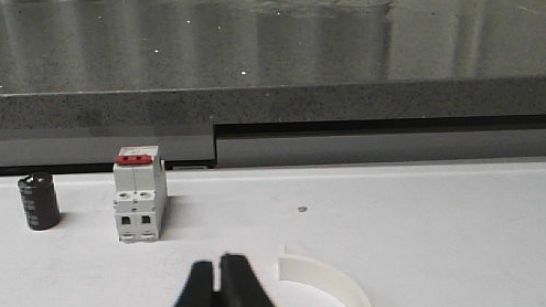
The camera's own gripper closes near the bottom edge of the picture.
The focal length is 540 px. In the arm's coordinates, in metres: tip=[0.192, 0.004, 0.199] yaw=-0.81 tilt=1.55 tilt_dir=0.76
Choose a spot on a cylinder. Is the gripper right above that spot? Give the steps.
Cylinder: pixel (35, 187)
Spot straight below the gripper: below the image
Offset right in the image ≈ -0.170 m
Offset up in the image ≈ 0.341 m
Image right, in the arm's axes = (cos(yaw), sin(yaw)) = (cos(-0.81), sin(-0.81)) = (0.689, -0.724)
Image up, in the arm's axes = (-sin(yaw), cos(yaw)) = (0.724, 0.689)
Move = offset right × image right + offset up × image up = -0.170 × (0.689, -0.724) + 0.341 × (0.724, 0.689) = (0.130, 0.358) m
New position = tip + move = (0.192, 0.004) + (0.130, 0.358) = (0.322, 0.362) m
Length of the move = √(0.130² + 0.358²) = 0.381 m
Lined up (within 0.02 m)? 0.381 ≥ 0.02, so no
